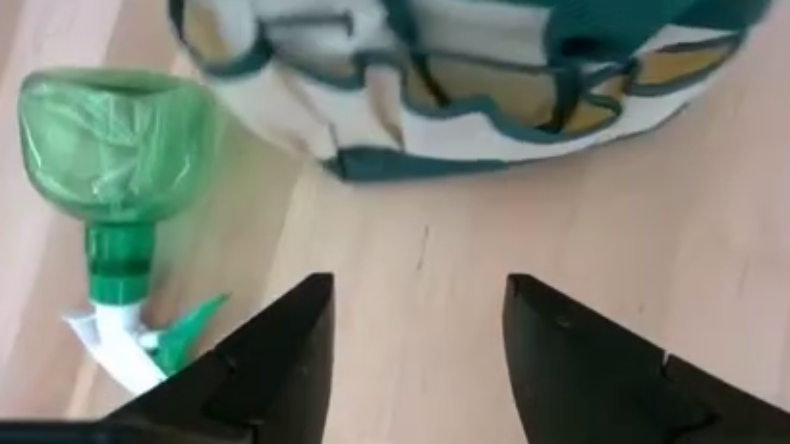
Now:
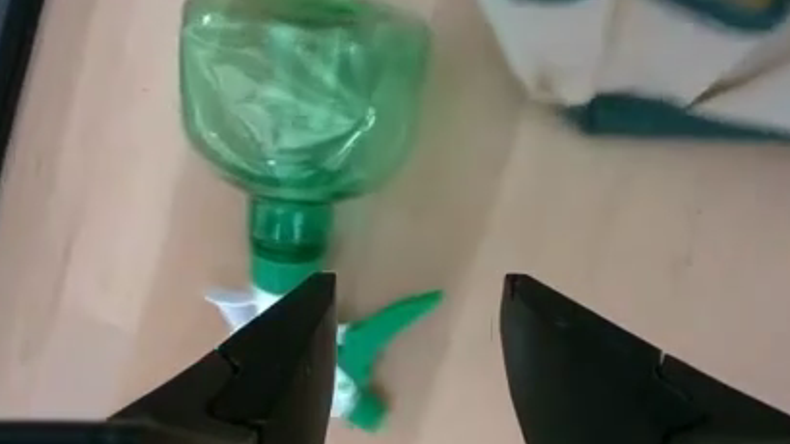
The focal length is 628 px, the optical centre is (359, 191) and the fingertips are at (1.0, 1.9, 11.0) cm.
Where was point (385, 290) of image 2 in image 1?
[199, 299]
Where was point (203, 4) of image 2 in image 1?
[35, 78]
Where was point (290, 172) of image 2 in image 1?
[109, 198]
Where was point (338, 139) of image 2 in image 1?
[138, 173]
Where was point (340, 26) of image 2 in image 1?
[136, 92]
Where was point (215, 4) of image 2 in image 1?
[43, 77]
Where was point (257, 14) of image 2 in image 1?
[74, 84]
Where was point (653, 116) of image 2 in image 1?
[383, 161]
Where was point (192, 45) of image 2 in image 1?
[28, 107]
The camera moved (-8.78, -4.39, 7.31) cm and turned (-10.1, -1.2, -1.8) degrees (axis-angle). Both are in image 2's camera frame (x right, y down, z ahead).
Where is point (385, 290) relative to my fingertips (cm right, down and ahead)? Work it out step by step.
Same point in image 1: (199, 299)
Lens distortion: small
Without the rotation = (199, 299) rotated by (10.1, 1.2, 1.8) degrees = (214, 182)
Disparity in x = 214 - 385 = -171 px
Pixels from centre = 214 - 359 = -145 px
Depth = (focal length * move right - pixels from centre * move ahead) / disparity = (628 * (-8.78) - (-145) * 7.31) / (-171) = (-5513.84 - (-1059.95)) / (-171) = -4453.89 / (-171) = 26.0 cm
Right of the camera = (x - centre x) * depth / focal length = (385 - 359) * 26.0 / 628 = 1.1 cm
Down from the camera = (y - centre y) * depth / focal length = (290 - 191) * 26.0 / 628 = 4.1 cm
Offset = (right, down, depth) - fingertips = (1.1, 4.1, 26.0) - (1.0, 1.9, 11.0) = (0.1, 2.2, 15.0) cm
Is that point where the fingertips would close? no
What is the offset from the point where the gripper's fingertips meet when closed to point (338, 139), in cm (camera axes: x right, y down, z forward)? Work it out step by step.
Same point in image 1: (138, 173)
Lens distortion: small
Without the rotation = (138, 173) rotated by (10.1, 1.2, 1.8) degrees = (151, 54)
Disparity in x = 151 - 338 = -187 px
Pixels from centre = 151 - 359 = -208 px
Depth = (focal length * move right - pixels from centre * move ahead) / disparity = (628 * (-8.78) - (-208) * 7.31) / (-187) = (-5513.84 - (-1520.48)) / (-187) = -3993.36 / (-187) = 21.4 cm
Right of the camera = (x - centre x) * depth / focal length = (338 - 359) * 21.4 / 628 = -0.7 cm
Down from the camera = (y - centre y) * depth / focal length = (139 - 191) * 21.4 / 628 = -1.8 cm
Offset = (right, down, depth) - fingertips = (-0.7, -1.8, 21.4) - (1.0, 1.9, 11.0) = (-1.7, -3.7, 10.4) cm
Is that point where the fingertips would close? no
